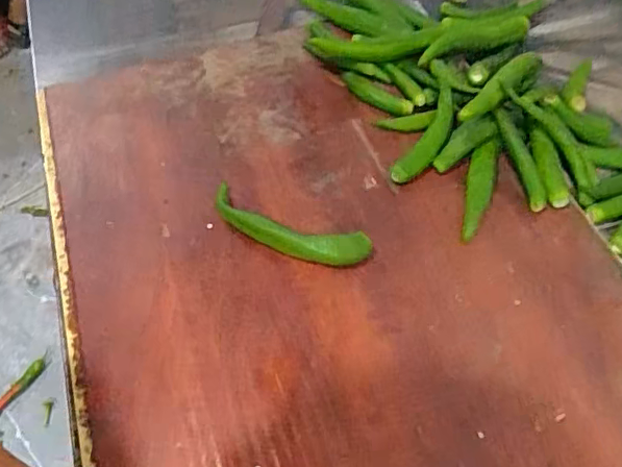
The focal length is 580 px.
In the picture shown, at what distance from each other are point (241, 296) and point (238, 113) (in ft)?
0.657

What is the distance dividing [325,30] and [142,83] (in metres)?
0.196

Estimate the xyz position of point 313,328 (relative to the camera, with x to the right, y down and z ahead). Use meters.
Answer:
(0.001, 0.068, 0.412)

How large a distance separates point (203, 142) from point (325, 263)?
17.0 centimetres

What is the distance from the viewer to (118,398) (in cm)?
38.1

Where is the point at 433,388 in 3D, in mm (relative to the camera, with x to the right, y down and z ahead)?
(81, 103, 389)

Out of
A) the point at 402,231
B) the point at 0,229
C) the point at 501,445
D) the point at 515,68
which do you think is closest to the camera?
the point at 501,445

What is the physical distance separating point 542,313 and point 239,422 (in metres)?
0.226

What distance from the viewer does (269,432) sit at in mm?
370

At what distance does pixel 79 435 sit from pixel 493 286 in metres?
0.307

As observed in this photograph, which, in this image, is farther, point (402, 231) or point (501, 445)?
point (402, 231)

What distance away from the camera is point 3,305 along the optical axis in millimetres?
1242

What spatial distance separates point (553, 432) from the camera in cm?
37.2

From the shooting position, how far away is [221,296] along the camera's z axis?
0.425 m

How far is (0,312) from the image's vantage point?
48.94 inches

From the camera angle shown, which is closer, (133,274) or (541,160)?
(133,274)

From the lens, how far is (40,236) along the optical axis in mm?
1328

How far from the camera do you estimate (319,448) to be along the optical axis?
36.5 centimetres

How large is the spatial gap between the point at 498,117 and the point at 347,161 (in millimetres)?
130

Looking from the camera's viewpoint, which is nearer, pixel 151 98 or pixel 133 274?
pixel 133 274

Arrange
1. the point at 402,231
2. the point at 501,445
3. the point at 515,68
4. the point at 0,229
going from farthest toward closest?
the point at 0,229
the point at 515,68
the point at 402,231
the point at 501,445

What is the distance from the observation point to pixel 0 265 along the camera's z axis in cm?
129.6

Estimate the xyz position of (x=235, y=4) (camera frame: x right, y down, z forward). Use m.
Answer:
(-0.086, -0.261, 0.659)
